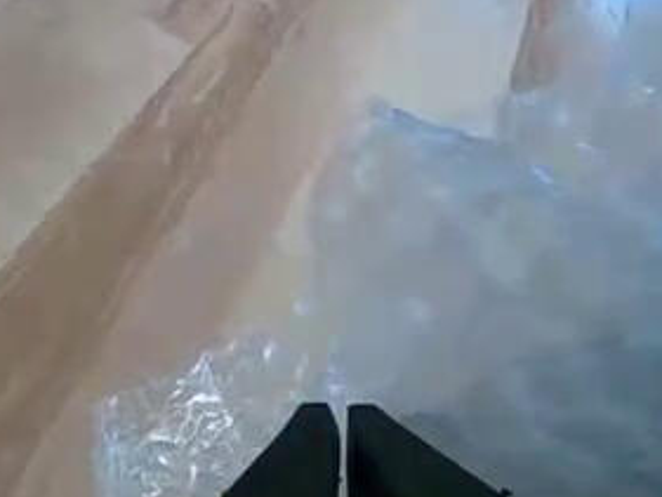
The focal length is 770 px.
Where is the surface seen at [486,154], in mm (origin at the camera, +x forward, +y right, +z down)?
(238, 47, -28)

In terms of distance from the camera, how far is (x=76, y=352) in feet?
0.465

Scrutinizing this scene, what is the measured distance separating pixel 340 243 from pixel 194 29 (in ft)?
0.260

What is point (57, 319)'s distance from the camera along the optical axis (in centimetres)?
14.4

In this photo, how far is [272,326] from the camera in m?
0.166

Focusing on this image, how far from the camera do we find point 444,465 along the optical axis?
83 millimetres

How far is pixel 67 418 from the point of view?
133mm

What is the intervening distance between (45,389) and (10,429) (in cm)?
1.0

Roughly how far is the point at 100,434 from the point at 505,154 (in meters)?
0.158

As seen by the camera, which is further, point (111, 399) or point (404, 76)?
point (404, 76)

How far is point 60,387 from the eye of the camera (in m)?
0.136

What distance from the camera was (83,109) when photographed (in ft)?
0.599

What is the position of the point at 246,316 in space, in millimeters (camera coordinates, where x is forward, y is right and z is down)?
(164, -19, 15)

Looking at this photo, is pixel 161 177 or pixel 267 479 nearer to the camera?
pixel 267 479

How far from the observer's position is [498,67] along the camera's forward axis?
278 mm

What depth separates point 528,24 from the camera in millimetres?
310

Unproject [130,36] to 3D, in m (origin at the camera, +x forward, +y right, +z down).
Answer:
(0.207, -0.054, -0.057)

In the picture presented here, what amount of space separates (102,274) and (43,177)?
2.7 cm

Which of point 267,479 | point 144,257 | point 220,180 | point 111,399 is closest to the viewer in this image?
point 267,479

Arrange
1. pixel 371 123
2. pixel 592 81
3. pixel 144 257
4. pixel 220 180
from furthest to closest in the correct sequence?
pixel 592 81 > pixel 371 123 > pixel 220 180 > pixel 144 257

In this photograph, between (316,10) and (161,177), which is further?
(316,10)

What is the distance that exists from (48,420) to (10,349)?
0.62 inches
